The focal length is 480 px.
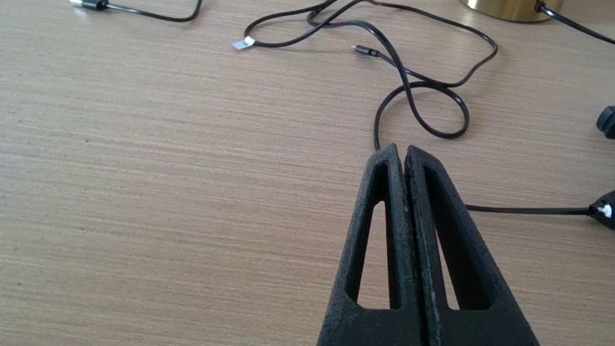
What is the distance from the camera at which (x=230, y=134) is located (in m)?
0.349

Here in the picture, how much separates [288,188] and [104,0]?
264mm

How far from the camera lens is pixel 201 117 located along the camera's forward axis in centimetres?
36.0

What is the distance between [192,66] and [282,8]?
11.6 centimetres

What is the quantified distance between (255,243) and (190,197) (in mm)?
54

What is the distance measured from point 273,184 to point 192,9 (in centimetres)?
22.1

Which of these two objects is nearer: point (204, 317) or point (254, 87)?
point (204, 317)

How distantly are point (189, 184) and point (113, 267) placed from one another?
0.067 metres

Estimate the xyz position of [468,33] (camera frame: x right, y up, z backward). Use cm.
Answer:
(15.2, 13.3, -44.7)

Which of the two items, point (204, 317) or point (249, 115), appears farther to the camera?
point (249, 115)

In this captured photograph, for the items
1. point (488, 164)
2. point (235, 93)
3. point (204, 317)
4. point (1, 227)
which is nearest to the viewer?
point (204, 317)

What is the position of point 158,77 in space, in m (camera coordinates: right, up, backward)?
(-0.113, 0.074, -0.390)

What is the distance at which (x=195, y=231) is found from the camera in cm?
29.5

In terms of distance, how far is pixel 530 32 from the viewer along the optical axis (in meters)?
0.452

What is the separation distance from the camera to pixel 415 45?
432mm

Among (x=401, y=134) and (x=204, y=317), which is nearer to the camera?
(x=204, y=317)

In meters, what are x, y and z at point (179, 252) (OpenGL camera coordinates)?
(-0.071, -0.045, -0.285)

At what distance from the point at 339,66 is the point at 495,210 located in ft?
0.586

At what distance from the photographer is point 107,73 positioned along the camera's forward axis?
39.2 cm

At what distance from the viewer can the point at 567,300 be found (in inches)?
10.45

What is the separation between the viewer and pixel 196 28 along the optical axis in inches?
17.19

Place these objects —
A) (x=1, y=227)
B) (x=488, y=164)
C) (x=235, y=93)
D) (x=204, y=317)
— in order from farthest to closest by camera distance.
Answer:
(x=235, y=93) → (x=488, y=164) → (x=1, y=227) → (x=204, y=317)

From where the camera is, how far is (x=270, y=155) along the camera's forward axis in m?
0.336
